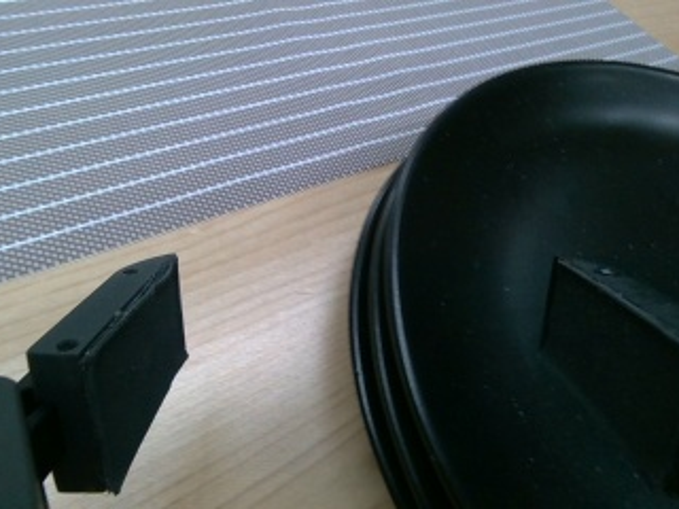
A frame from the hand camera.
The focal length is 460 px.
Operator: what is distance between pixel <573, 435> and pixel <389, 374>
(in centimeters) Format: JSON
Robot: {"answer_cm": 5.4}
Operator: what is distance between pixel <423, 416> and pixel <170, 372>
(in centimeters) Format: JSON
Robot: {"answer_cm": 5.3}
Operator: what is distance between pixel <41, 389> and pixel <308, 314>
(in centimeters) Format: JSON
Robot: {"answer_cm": 9.8}
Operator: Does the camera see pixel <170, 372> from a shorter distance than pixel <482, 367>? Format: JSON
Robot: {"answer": true}
